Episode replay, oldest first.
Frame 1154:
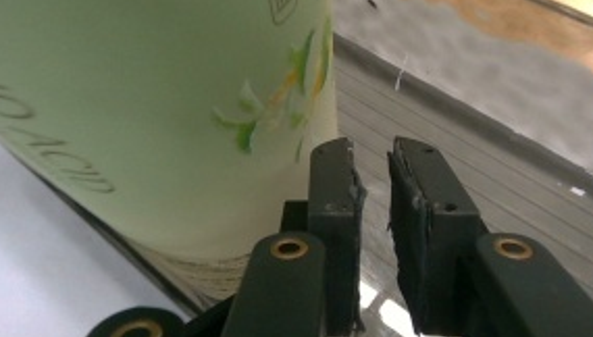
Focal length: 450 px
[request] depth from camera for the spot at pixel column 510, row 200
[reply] 19.6 centimetres
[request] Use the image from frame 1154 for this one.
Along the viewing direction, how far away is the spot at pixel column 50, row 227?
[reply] 21.8 centimetres
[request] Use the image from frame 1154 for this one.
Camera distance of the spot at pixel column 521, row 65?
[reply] 17.9 centimetres
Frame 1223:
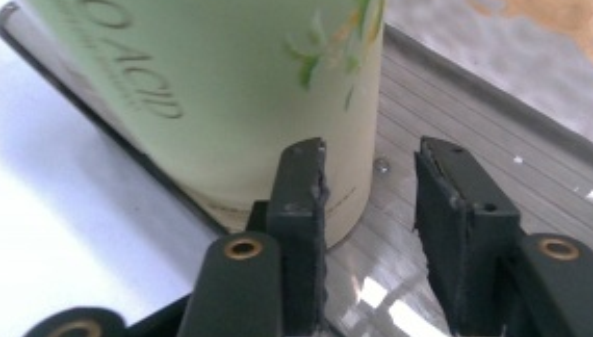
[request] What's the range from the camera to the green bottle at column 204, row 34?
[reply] 7.5 centimetres
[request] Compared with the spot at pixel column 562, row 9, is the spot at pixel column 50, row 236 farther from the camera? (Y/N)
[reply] Y
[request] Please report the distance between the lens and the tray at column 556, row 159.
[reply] 20.1 centimetres
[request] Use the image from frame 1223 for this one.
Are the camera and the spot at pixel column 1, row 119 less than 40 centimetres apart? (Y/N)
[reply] Y
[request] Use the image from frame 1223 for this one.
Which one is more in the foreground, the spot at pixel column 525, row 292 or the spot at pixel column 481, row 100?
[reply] the spot at pixel column 525, row 292
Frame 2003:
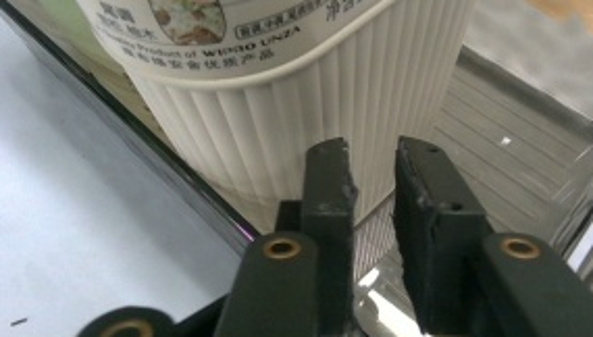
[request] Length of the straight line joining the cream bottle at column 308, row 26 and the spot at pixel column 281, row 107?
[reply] 1.8 centimetres
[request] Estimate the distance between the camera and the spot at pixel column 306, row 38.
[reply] 7.4 centimetres
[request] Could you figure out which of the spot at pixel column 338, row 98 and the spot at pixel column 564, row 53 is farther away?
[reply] the spot at pixel column 564, row 53
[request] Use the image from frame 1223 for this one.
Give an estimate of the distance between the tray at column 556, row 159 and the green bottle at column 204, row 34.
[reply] 18.6 centimetres
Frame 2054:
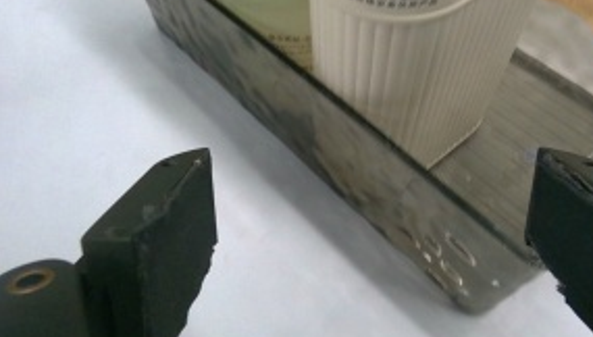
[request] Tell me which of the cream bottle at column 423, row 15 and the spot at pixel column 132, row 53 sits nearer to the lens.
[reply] the cream bottle at column 423, row 15
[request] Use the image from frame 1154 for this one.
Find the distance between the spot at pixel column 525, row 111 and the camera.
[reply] 19.7 centimetres
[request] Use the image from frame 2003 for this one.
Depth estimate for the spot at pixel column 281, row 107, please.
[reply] 8.5 centimetres
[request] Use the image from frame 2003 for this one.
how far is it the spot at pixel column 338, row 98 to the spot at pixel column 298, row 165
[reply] 1.5 centimetres
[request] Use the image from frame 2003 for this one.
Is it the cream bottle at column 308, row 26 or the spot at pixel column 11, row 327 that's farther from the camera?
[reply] the spot at pixel column 11, row 327
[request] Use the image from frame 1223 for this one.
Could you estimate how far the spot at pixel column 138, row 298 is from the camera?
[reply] 19.7 centimetres
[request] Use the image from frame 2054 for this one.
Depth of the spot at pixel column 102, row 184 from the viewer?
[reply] 24.1 centimetres
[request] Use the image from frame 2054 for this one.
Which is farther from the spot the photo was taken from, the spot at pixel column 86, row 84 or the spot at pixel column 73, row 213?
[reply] the spot at pixel column 86, row 84
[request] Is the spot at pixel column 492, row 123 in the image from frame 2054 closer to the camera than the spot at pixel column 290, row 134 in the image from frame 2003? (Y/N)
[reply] N
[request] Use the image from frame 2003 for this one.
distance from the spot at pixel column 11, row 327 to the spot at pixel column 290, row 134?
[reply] 16.0 centimetres
